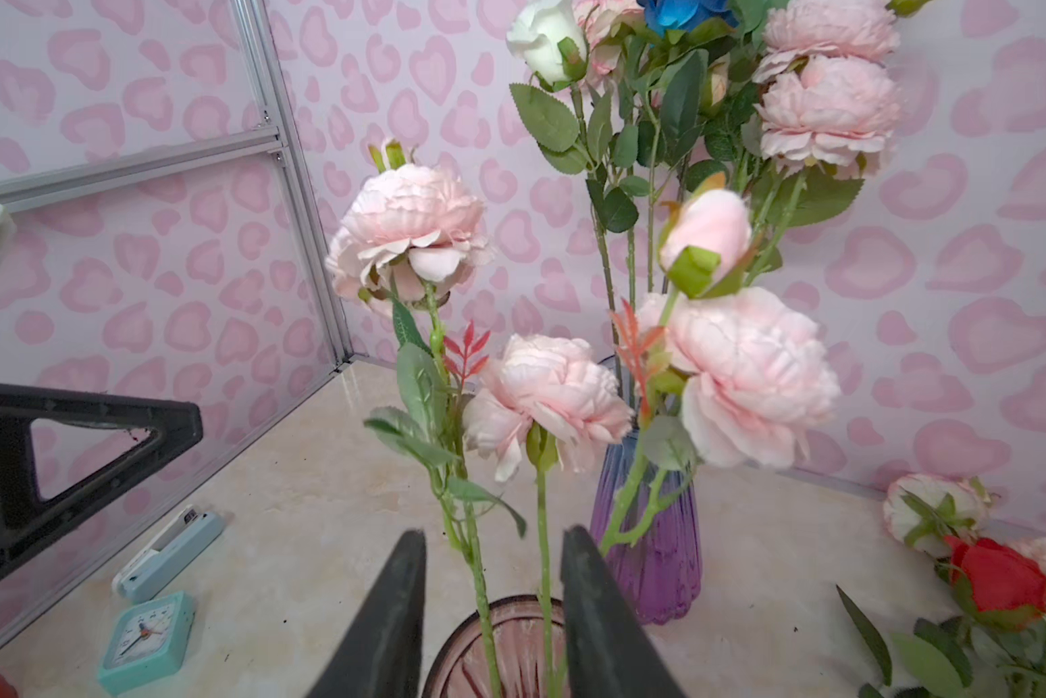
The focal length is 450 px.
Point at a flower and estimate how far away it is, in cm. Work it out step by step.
Location: (545, 384)
Edge pixels: (492, 451), (596, 363)
Size in the image = sqrt((596 - 492)^2 + (451 - 363)^2) = 136 px
Actual size ≈ 5.7 cm
Distance from the camera = focal length * actual size / size in the image = 450 * 5.7 / 136 = 18.9 cm
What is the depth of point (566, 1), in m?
0.300
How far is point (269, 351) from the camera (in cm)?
79.7
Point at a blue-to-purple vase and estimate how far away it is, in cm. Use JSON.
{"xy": [654, 567], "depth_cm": 39.2}
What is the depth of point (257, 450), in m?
0.676
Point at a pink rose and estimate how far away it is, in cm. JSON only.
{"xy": [748, 353], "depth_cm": 14.7}
